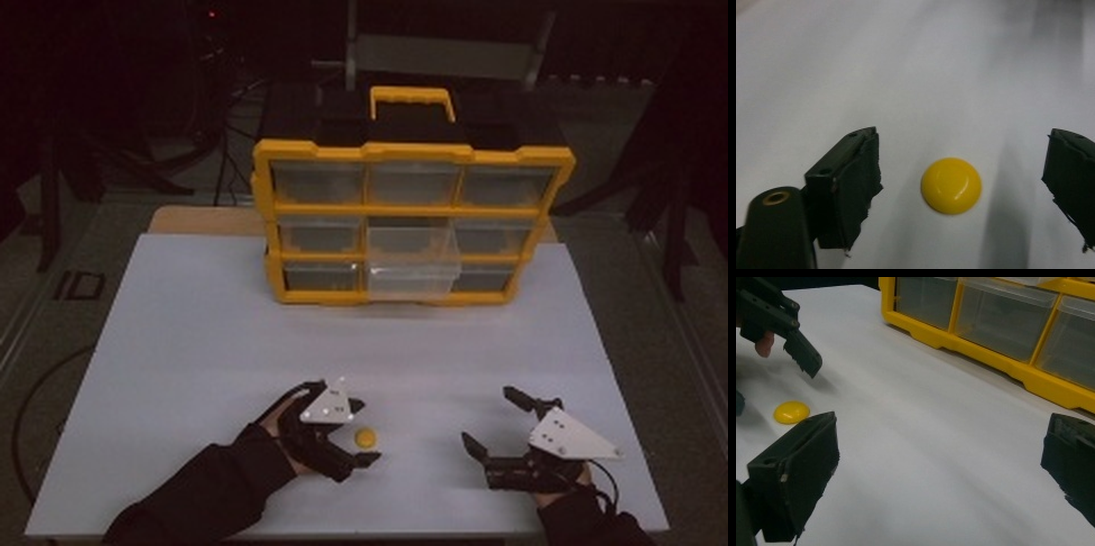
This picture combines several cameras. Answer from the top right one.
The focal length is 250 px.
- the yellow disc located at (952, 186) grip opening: 3.0 centimeters
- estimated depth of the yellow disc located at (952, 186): 11.7 centimeters
